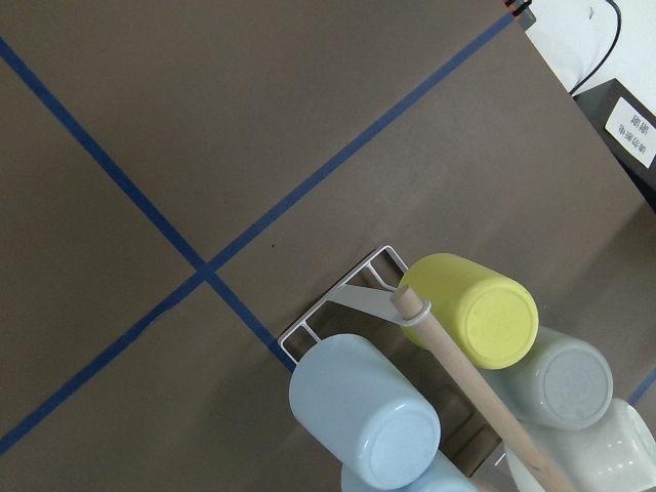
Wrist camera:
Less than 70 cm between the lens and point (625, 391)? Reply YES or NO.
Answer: YES
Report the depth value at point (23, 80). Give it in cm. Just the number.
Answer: 36.6
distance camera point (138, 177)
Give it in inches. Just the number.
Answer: 15.2
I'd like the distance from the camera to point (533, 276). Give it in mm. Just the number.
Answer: 479
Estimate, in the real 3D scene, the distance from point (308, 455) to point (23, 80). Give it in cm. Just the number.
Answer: 38.3
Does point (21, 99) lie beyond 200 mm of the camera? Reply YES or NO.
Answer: YES
